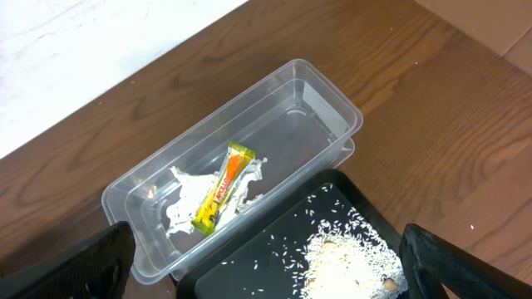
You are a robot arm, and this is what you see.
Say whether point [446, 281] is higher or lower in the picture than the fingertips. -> lower
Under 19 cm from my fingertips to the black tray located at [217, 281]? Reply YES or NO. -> NO
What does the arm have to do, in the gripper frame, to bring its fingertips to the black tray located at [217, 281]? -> left by 6.5 cm, then down by 24.7 cm, then forward by 18.8 cm
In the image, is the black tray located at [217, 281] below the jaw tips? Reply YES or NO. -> YES
